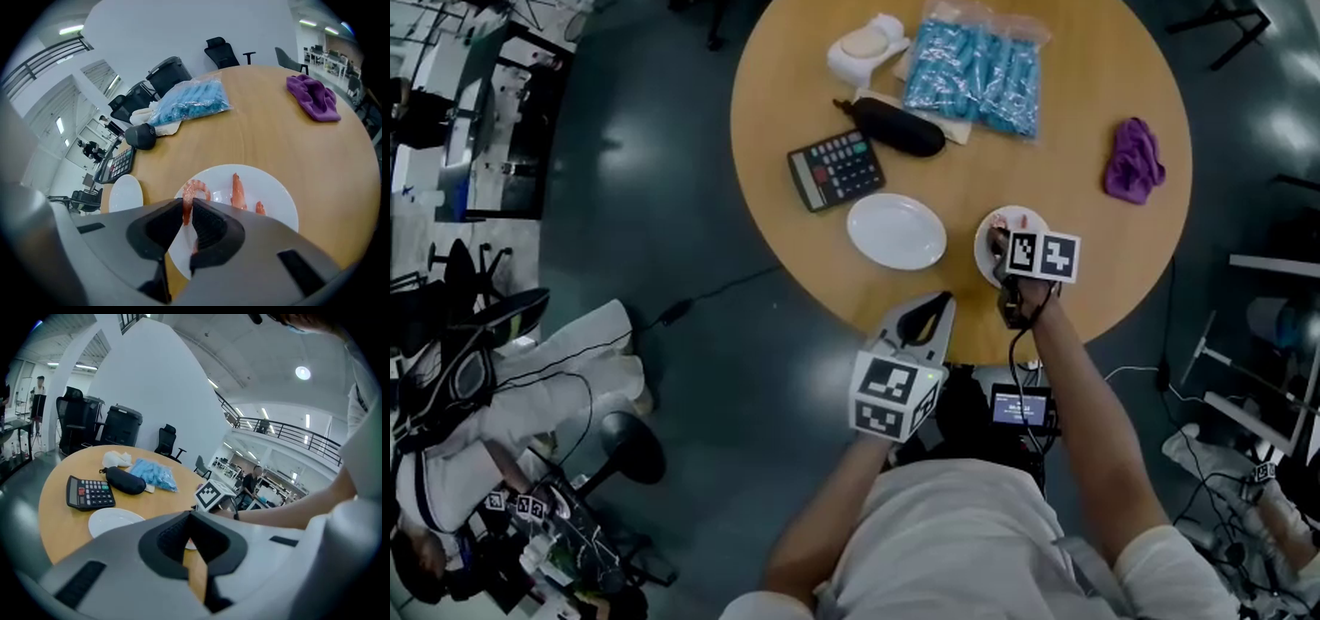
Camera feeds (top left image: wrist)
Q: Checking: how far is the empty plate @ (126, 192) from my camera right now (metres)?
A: 0.186 metres
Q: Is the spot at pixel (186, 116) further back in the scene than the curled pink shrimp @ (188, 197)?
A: Yes
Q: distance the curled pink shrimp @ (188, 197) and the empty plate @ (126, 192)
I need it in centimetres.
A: 17.1 centimetres
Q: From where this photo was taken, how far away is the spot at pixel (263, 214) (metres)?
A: 0.066 metres
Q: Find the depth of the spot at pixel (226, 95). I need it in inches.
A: 7.6 inches
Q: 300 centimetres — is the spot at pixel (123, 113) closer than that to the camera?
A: Yes
